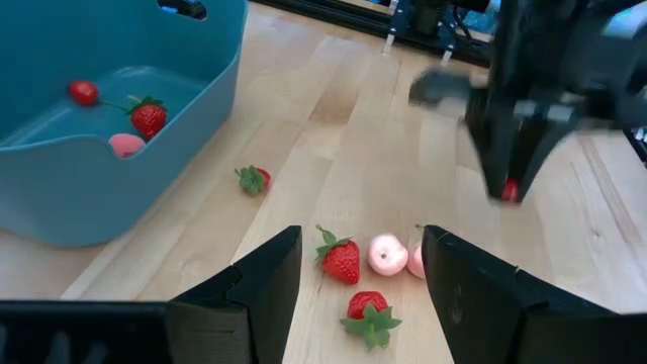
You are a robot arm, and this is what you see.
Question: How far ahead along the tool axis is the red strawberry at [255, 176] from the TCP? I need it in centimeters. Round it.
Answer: 19 centimeters

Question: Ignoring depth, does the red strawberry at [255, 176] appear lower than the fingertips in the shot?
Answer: no

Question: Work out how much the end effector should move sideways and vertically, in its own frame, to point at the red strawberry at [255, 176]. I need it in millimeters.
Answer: 77 millimeters left, 41 millimeters down

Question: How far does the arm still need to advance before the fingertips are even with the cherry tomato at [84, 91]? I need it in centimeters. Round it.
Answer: 25 centimeters

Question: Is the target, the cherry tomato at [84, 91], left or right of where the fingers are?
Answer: left

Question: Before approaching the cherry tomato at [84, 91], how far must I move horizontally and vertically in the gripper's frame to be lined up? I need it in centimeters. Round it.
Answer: 26 centimeters left, 3 centimeters up

